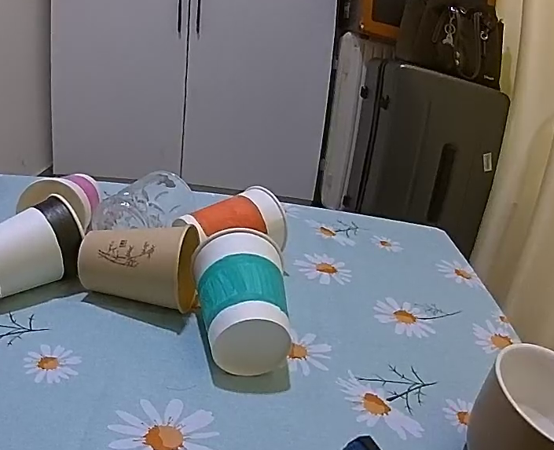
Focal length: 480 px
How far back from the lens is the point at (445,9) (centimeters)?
Roughly 116.8 centimeters from the viewpoint.
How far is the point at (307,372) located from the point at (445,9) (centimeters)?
It's about 117.6 centimeters.
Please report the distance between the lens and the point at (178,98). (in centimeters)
Depth: 167.3 centimeters.
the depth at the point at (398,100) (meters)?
It's roughly 1.213 meters from the lens.
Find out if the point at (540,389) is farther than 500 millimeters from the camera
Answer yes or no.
no
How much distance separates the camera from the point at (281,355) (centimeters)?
31.7 centimeters.
